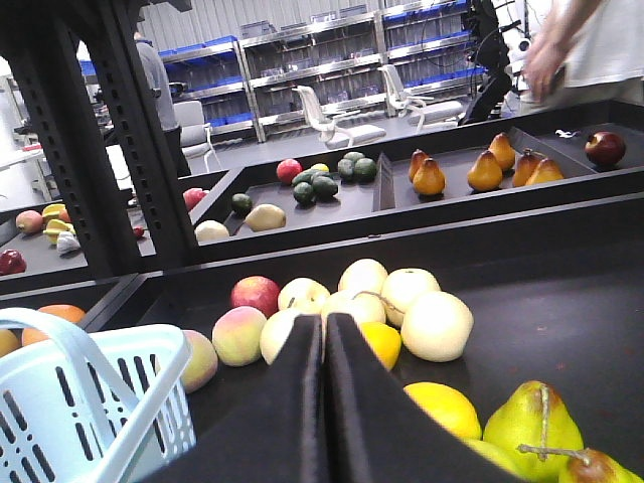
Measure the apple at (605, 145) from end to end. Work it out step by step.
True size: about 7.4 cm
Edge pixels: (605, 131), (605, 165)
Apparent size = 165 - 131 = 34 px
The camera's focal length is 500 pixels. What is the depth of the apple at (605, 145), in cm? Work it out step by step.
Distance = focal length * true size / apparent size = 500 * 7.4 / 34 = 108.8 cm
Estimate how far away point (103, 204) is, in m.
0.895
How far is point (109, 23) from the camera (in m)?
0.765
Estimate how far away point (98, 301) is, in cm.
89.2
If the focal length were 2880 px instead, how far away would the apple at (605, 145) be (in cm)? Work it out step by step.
Distance = focal length * true size / apparent size = 2880 * 7.4 / 34 = 626.8 cm
